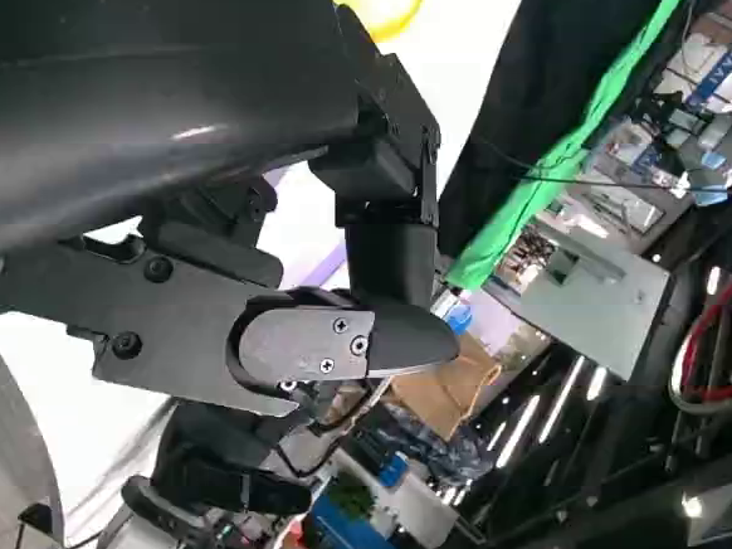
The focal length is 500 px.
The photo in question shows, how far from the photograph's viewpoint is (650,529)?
3.148 m

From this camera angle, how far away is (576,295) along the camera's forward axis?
1.431 meters

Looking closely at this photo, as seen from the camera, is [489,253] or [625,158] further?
[625,158]

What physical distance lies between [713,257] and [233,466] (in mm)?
5619

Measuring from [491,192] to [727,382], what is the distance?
11.608ft

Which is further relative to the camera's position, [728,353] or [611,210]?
[611,210]

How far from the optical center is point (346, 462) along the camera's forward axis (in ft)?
19.078

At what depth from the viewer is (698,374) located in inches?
150.57

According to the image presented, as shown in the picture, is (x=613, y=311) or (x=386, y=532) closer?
(x=613, y=311)

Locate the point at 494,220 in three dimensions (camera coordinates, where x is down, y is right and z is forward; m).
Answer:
(-0.104, 0.248, 0.954)

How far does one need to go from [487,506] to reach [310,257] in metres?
5.757

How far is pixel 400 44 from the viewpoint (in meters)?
0.336

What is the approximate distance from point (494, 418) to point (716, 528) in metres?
3.774

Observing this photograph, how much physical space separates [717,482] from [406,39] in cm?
338.2

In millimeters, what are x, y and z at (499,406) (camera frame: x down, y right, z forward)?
(1689, 1715, 6365)

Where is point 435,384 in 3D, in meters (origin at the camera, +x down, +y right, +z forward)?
(0.327, 0.207, 1.476)

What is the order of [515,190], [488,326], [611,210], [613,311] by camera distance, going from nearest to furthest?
[515,190]
[613,311]
[611,210]
[488,326]

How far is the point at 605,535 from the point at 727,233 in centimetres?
316.6

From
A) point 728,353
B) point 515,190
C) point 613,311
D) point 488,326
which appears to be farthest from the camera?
point 488,326

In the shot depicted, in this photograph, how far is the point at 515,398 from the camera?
6.281 meters

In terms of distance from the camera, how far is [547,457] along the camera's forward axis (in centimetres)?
493.6

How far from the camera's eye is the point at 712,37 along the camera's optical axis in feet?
17.042

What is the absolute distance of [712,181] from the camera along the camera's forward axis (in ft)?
3.928
